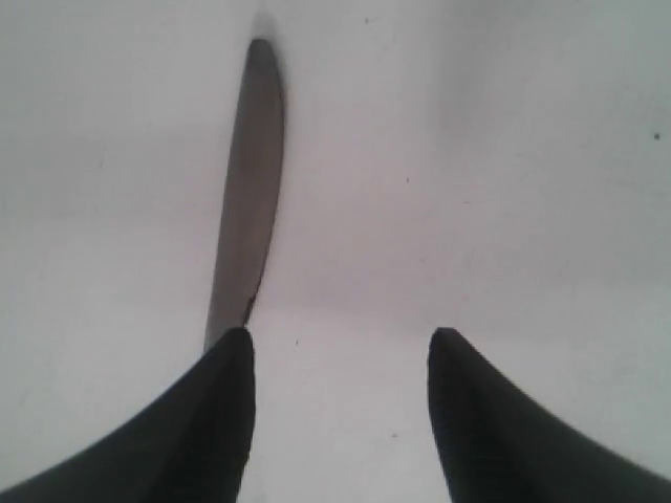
[request] Depth reading at the surface at (553, 157) (mm)? Roughly is fine.
[reply] 146 millimeters.
[request] What is the distance between the camera and the surface at (55, 269) (mm)? Roughly is fine.
[reply] 193 millimeters.
[request] From this vantage point, how far off is the surface at (25, 336) (mm)? Roughly is fine.
[reply] 196 millimeters.
[request] If you stretched a string from the surface at (120, 206) straight to the surface at (55, 269), how long would it be (mm)? Roughly is fine.
[reply] 36 millimeters.
[request] Please tell me the depth of the surface at (120, 206) as seen from the camera. Give it in mm. Roughly is fine.
[reply] 186 millimeters.
